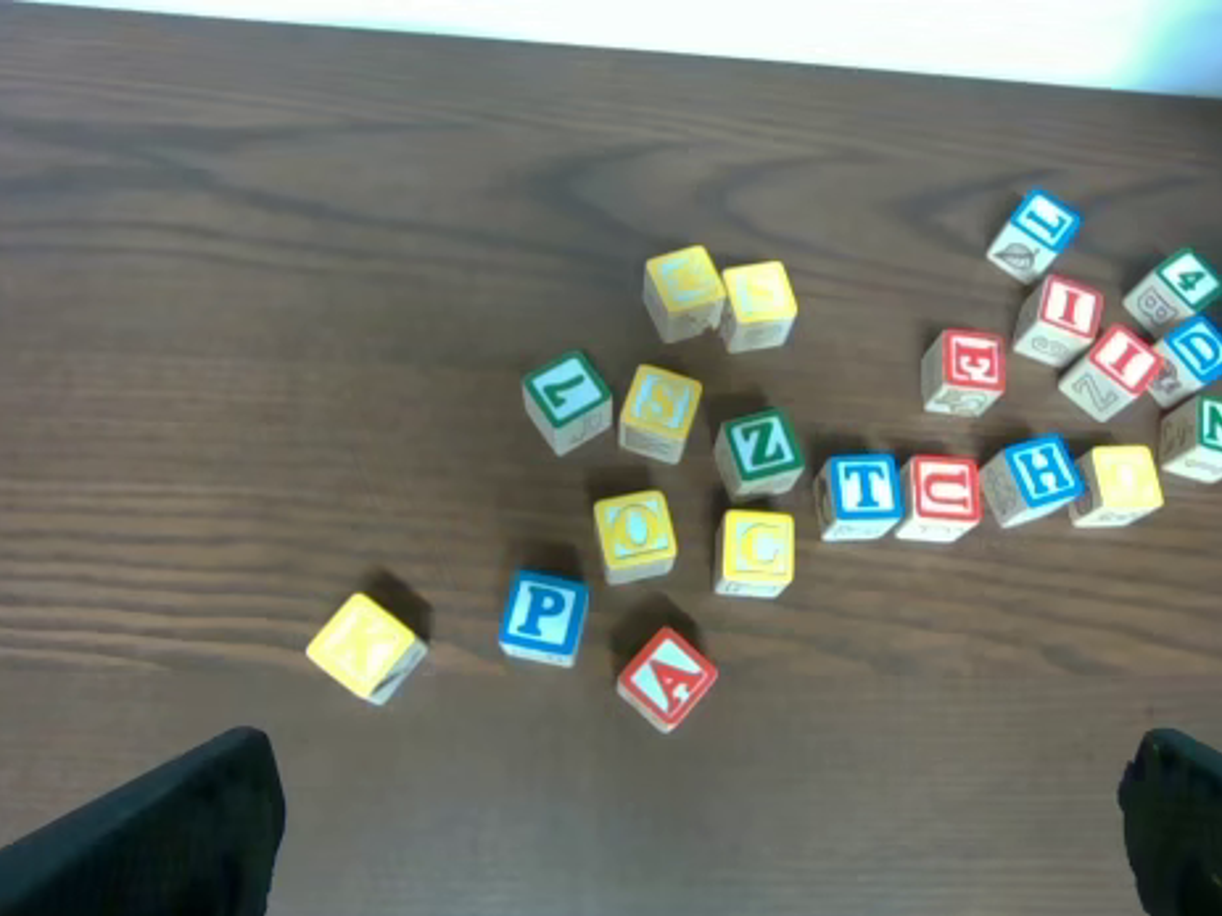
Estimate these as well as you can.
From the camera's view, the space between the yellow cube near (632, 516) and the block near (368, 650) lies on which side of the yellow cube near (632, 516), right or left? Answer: left
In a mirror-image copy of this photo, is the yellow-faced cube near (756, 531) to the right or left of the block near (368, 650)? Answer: left
